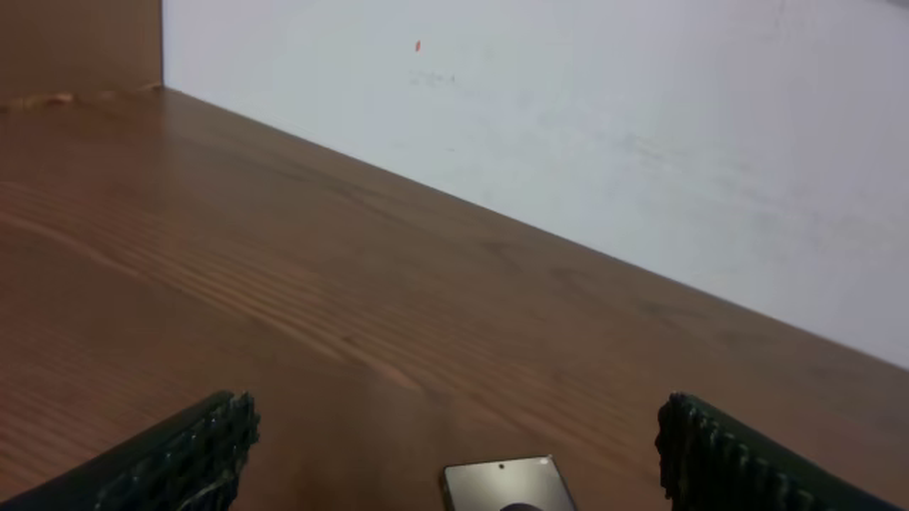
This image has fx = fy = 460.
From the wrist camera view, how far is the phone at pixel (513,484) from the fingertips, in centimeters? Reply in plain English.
The distance from the fingertips to the phone at pixel (513,484) is 20.9 cm.
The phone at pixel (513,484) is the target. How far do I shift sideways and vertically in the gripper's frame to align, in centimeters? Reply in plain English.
In the gripper's own frame, pointing the fingers straight at the phone at pixel (513,484) calls for a shift of 3.3 cm right and 17.1 cm down.
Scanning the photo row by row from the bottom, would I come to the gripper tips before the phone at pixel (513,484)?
No.
